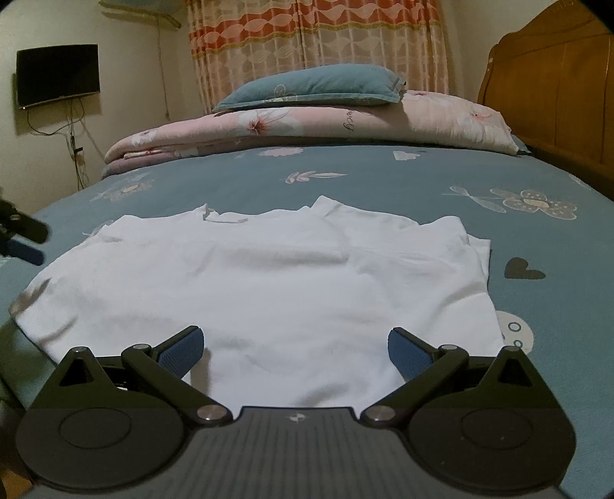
How much distance separates the camera from the surface at x=319, y=202 in cm? Reply in plain English.
=> Maybe 33.0 centimetres.
Please tell me whether the surface at x=191, y=191 or the surface at x=205, y=152 is farther from the camera. Reply in plain English.
=> That would be the surface at x=205, y=152.
Which of the surface at x=238, y=225 and the surface at x=348, y=272 is at the front, depth-wise? Reply in plain English.
=> The surface at x=348, y=272 is in front.
Not the pixel distance, the real one: how far is the surface at x=238, y=225 from the surface at x=168, y=243 in cm? Reply in plain English.
=> Around 8.1 centimetres, point to point.
Which is the more faraway one, the surface at x=168, y=243 or the surface at x=132, y=165? Reply in plain English.
=> The farther one is the surface at x=132, y=165.
